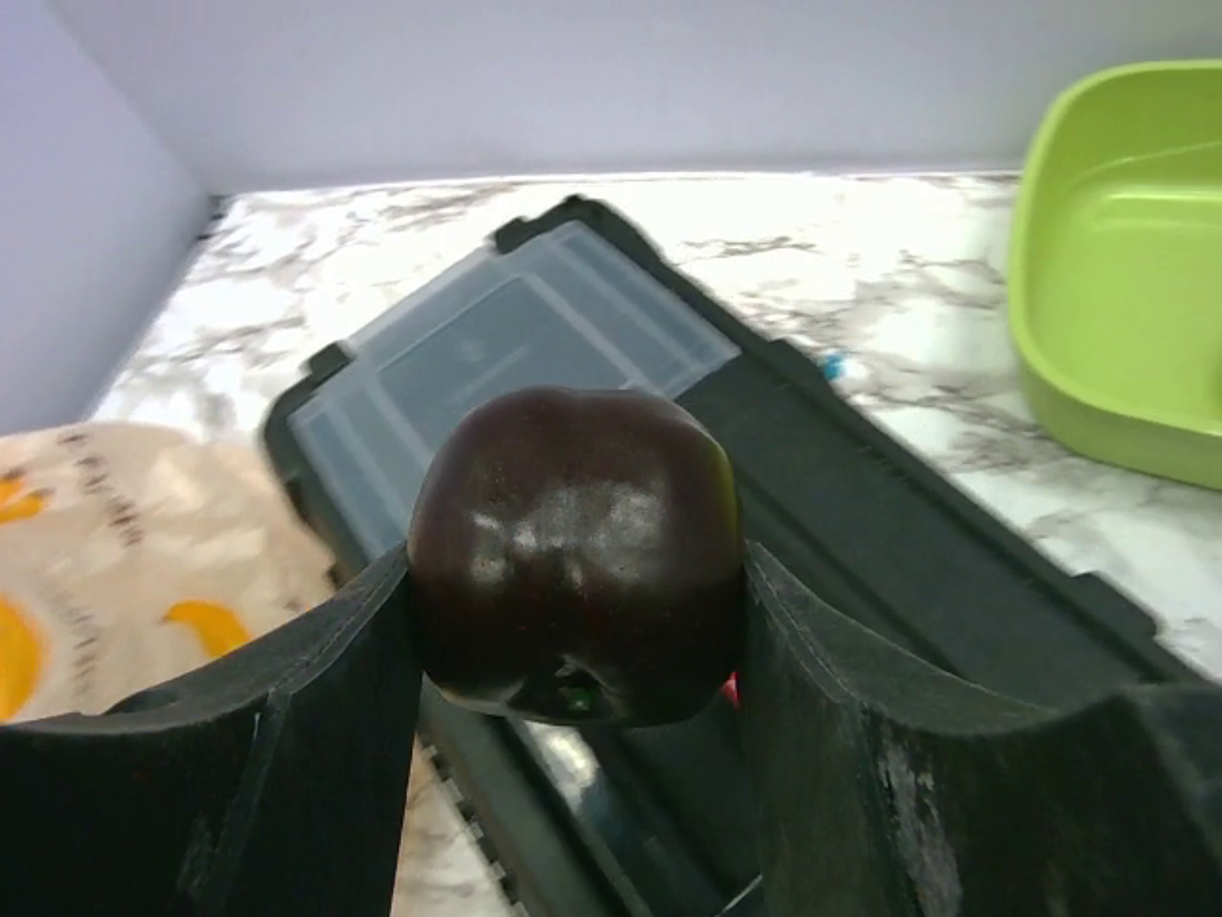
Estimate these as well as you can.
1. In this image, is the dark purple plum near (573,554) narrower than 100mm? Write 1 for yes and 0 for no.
1
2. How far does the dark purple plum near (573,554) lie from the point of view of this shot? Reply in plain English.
Looks like 112mm.
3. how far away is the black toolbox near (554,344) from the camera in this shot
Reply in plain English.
The camera is 278mm from the black toolbox near (554,344).
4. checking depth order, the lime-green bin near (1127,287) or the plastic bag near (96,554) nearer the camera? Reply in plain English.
The plastic bag is nearer.
